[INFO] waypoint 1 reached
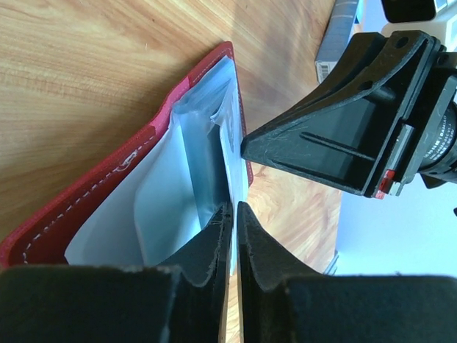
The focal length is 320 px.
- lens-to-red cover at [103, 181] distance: 10.8 cm
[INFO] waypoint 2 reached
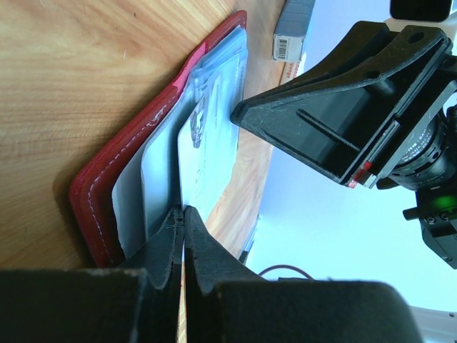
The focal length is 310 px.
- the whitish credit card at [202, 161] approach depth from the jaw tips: 2.2 cm
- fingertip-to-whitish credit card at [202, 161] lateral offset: right 1.0 cm
